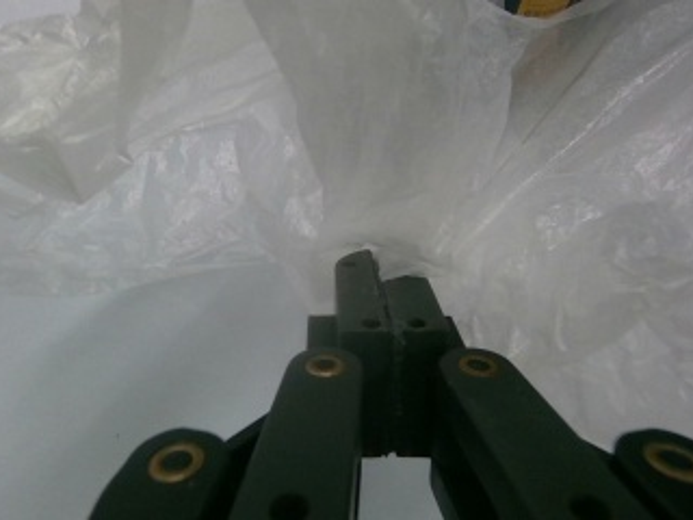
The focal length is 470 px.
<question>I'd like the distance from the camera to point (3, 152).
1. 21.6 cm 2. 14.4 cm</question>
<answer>2.</answer>
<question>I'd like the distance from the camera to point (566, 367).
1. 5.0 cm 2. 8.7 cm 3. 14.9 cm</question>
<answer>3.</answer>
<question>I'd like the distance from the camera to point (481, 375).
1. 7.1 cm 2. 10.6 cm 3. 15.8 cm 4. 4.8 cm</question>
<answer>1.</answer>
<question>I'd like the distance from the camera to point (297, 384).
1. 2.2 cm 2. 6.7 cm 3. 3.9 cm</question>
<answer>2.</answer>
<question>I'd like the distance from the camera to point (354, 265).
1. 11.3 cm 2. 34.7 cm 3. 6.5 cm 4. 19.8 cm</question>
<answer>1.</answer>
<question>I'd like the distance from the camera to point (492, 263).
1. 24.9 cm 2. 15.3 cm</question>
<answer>2.</answer>
